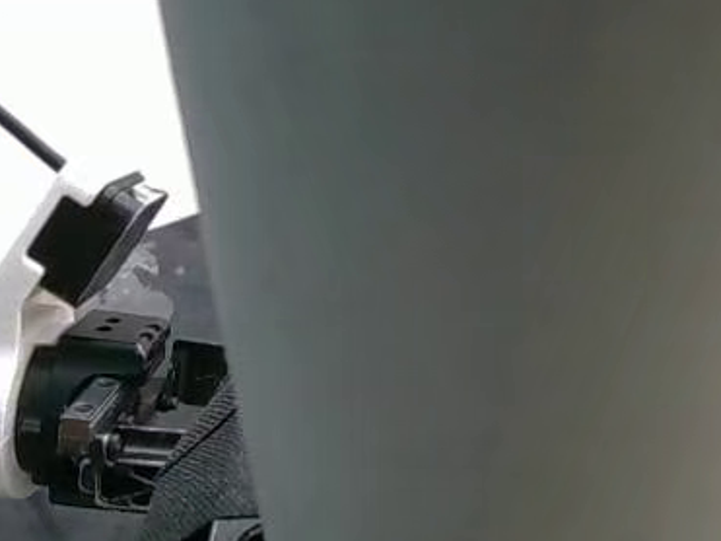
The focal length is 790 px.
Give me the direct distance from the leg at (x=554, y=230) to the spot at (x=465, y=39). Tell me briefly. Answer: Just about 0.4 inches.
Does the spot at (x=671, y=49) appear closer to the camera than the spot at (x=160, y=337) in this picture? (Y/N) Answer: Y
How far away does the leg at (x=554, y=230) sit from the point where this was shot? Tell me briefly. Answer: Estimated at 1.6 inches.
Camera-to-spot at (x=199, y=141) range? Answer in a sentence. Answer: The depth is 1.9 inches.
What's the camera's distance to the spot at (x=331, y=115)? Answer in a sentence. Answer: I'd say 1.6 inches.
